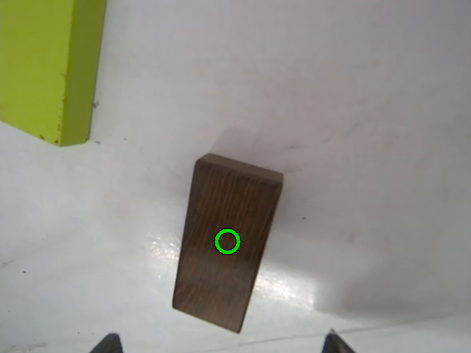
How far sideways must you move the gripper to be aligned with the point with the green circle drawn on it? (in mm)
right 4 mm
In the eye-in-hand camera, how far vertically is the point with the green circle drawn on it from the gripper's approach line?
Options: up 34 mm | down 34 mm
up 34 mm
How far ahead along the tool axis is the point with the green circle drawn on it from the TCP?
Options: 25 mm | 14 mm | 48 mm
14 mm
